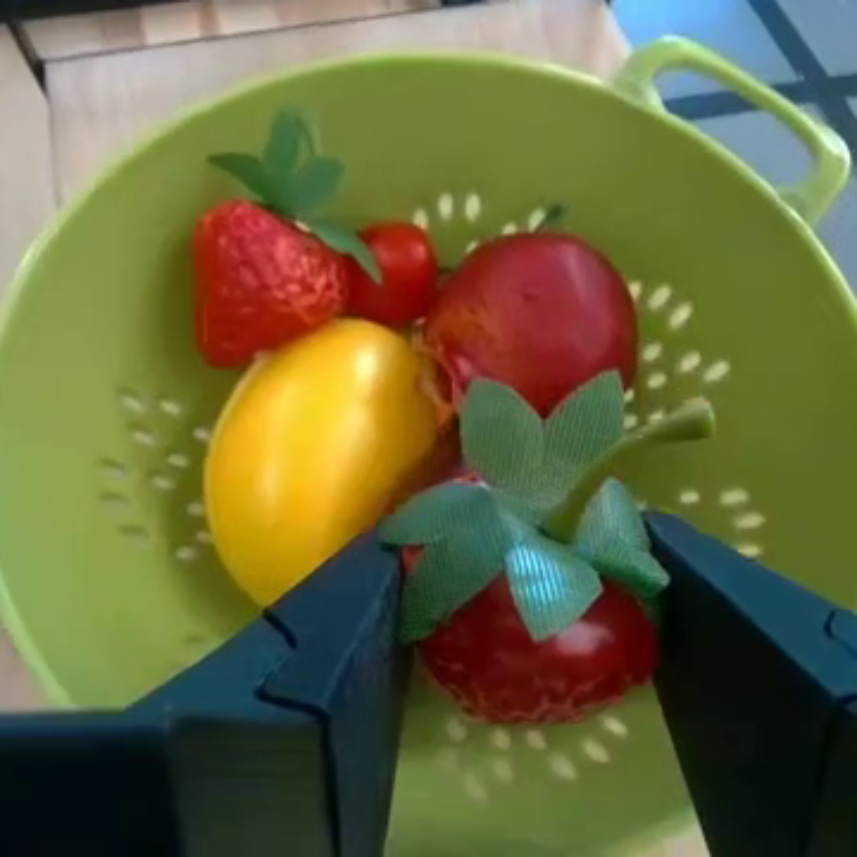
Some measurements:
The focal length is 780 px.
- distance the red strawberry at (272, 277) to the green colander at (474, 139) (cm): 5.6
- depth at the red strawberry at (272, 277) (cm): 14.9
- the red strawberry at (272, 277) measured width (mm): 29
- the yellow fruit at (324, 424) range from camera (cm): 14.9
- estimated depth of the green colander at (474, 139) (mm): 170
